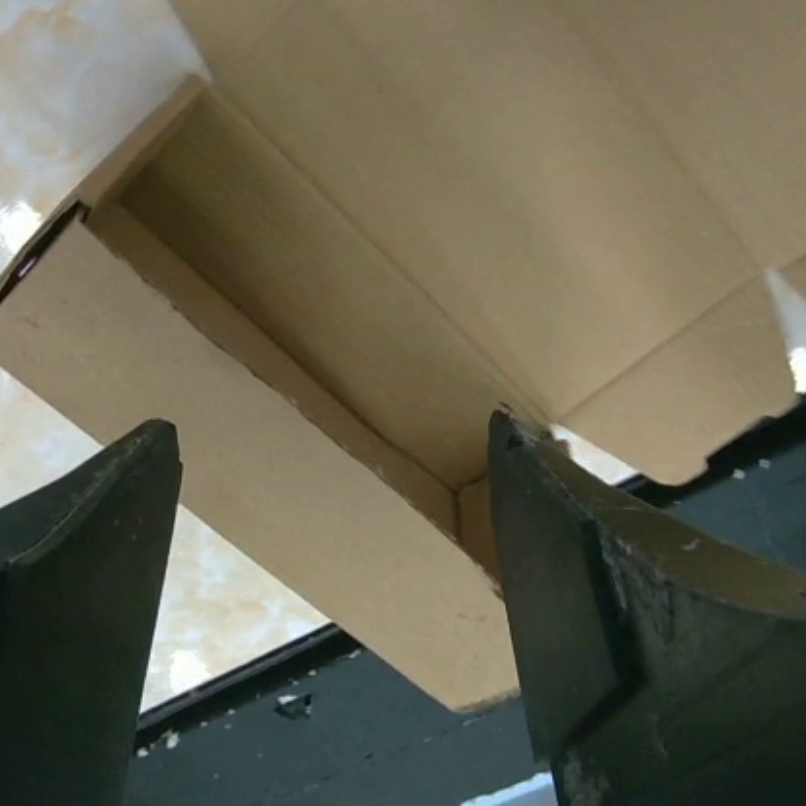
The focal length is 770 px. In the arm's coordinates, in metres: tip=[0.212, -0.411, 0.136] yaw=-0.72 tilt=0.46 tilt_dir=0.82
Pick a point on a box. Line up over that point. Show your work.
Box: pixel (516, 147)
Where the gripper would land: (327, 253)
Error right in the picture ~ 0.060 m
Error up in the picture ~ 0.036 m
Picture right, in the arm's axes = (cos(yaw), sin(yaw)) = (cos(-0.72), sin(-0.72)) = (0.752, -0.659)
Picture up, in the arm's axes = (-sin(yaw), cos(yaw)) = (0.659, 0.752)
Move = error right * picture right + error up * picture up = 0.060 * (0.752, -0.659) + 0.036 * (0.659, 0.752) = (0.069, -0.012) m
Goal = tip + move = (0.212, -0.411) + (0.069, -0.012) = (0.281, -0.423) m
Length of the move = sqrt(0.069**2 + (-0.012)**2) = 0.070 m
Already lined up (within 0.02 m)? 0.070 >= 0.02, so no
